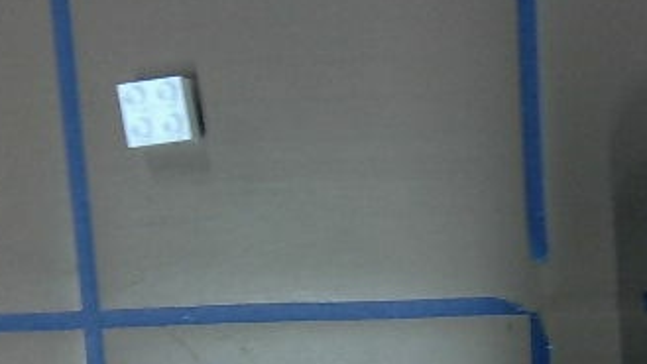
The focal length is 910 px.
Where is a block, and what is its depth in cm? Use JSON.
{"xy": [156, 107], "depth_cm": 46.8}
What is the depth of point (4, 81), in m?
0.478
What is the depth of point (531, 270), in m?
0.484
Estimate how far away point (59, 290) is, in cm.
49.1
